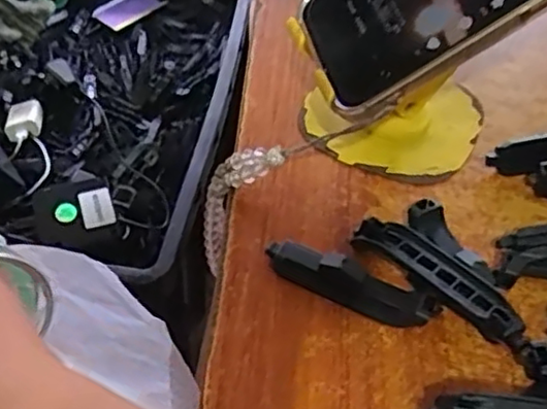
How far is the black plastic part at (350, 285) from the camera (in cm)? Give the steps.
Edge pixels: (269, 245), (429, 320)
Physical size: about 7.4 cm
Size in the image = sqrt((429 - 269)^2 + (320 - 245)^2) = 177 px
Focal length: about 660 px
Depth = focal length * physical size / size in the image = 660 * 7.4 / 177 = 27.6 cm
